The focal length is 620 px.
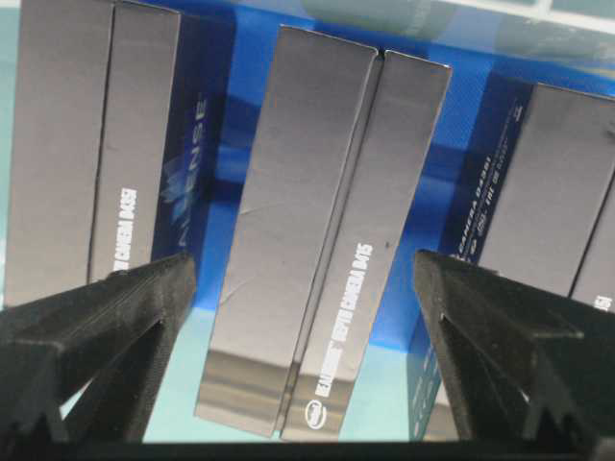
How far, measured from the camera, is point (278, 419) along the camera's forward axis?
22.7 centimetres

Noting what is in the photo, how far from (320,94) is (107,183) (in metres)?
0.08

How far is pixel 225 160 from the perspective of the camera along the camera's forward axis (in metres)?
0.29

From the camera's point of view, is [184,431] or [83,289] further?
[184,431]

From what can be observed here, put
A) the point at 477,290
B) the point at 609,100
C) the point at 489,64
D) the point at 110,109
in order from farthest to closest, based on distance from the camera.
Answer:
the point at 489,64 → the point at 110,109 → the point at 609,100 → the point at 477,290

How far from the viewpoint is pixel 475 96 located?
27.1 centimetres

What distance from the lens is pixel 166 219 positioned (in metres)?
0.23

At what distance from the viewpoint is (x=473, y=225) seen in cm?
22.3

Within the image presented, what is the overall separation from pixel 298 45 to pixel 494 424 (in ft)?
0.41

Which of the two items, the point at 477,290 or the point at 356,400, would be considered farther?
the point at 356,400

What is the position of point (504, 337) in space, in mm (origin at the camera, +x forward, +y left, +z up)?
(106, -34, -17)

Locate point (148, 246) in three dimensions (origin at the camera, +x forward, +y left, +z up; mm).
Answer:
(217, 54, -2)

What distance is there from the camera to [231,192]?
29.7 centimetres

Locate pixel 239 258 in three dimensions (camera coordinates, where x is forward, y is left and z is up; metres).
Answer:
(0.211, 0.022, -0.006)

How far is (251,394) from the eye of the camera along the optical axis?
0.22m

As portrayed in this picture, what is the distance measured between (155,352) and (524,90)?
137 mm

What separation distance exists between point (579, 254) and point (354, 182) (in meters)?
0.07

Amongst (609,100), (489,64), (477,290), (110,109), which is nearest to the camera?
(477,290)

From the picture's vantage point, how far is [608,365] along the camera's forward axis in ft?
0.27

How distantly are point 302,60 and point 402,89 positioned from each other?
32 mm

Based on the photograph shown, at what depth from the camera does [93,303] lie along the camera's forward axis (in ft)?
0.36

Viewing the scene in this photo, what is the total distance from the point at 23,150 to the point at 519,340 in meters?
0.18

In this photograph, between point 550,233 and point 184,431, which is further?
point 184,431
